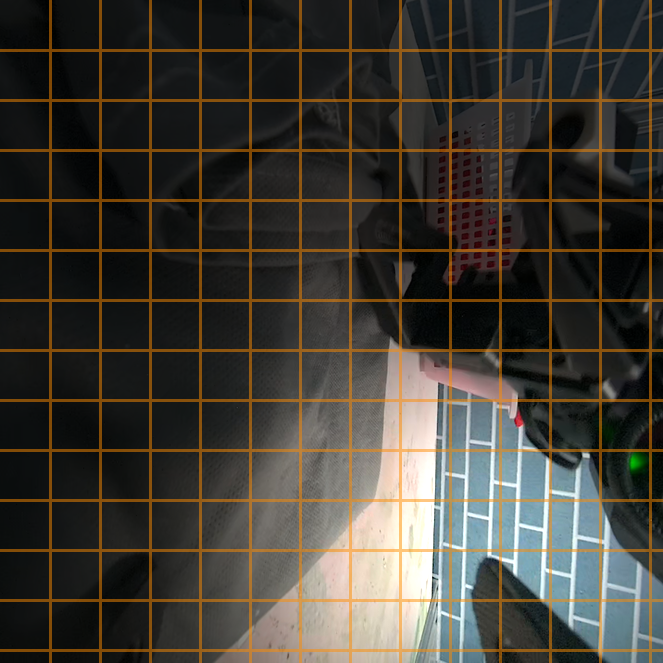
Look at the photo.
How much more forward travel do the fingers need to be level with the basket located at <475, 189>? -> 39.4 cm
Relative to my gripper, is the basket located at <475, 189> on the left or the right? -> right
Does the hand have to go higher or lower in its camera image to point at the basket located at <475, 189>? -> up
